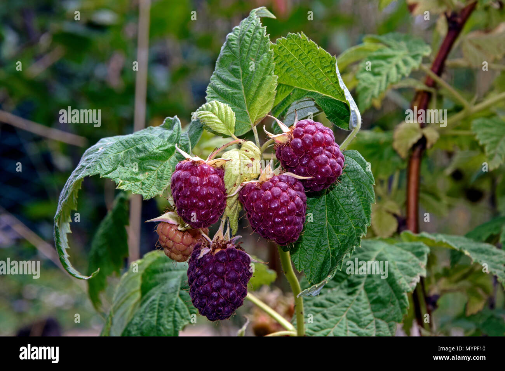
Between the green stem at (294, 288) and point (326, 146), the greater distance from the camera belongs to the green stem at (294, 288).
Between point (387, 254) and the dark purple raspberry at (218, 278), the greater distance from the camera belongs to point (387, 254).
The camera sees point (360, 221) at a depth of 20.2 cm.
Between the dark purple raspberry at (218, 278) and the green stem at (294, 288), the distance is 3.2 cm.
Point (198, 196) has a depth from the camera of 18.3 cm.
